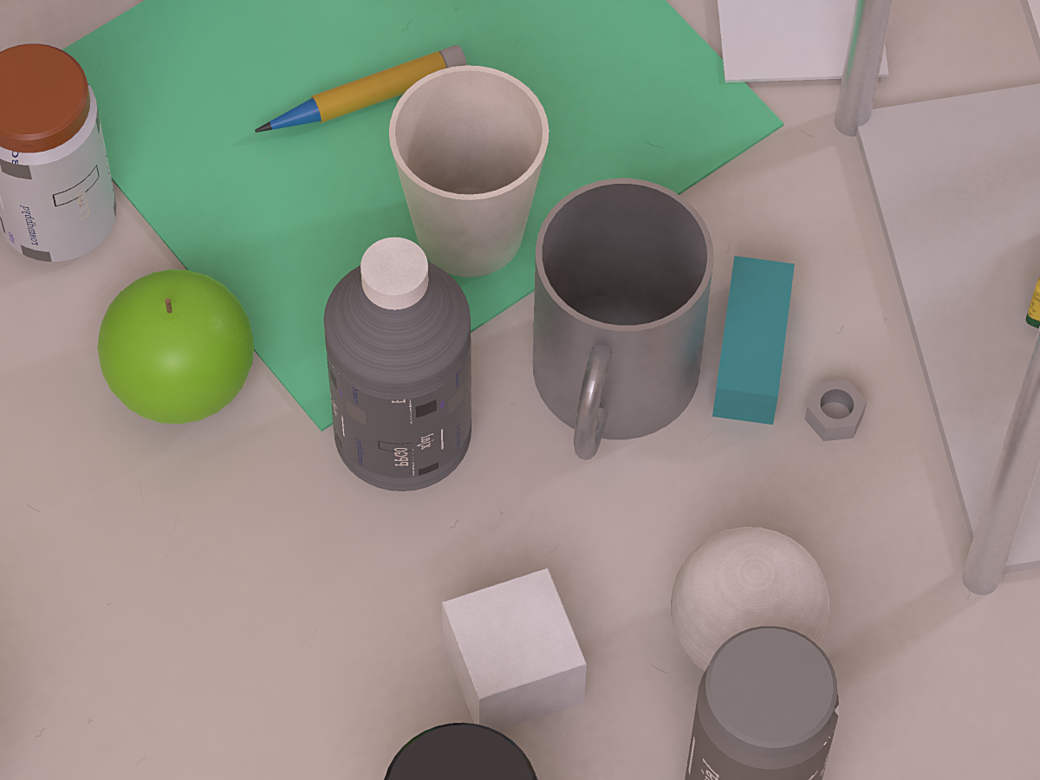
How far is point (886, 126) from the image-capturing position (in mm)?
1617

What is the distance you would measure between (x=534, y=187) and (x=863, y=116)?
0.193m

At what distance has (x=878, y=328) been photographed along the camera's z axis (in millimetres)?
1570

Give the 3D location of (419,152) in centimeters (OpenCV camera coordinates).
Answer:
(-5.0, -11.8, 155.7)

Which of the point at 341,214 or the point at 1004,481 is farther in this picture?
the point at 341,214

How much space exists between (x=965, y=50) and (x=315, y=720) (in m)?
0.504

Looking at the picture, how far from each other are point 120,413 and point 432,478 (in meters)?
0.159

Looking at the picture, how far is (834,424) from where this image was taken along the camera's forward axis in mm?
1529

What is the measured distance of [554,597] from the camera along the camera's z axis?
144.8 cm

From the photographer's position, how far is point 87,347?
5.122 feet

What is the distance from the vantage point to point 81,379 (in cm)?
155.3

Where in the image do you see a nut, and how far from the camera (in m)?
[842, 397], 1.544 m

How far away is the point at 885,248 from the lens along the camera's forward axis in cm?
159.3

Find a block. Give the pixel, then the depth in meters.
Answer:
(514, 651), 1.435 meters

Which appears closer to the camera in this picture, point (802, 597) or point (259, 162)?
point (802, 597)

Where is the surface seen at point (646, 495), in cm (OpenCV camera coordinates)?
(6.1, 5.1, 152.5)

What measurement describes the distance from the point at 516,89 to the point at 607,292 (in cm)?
11.7

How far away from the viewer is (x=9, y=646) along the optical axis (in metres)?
1.484
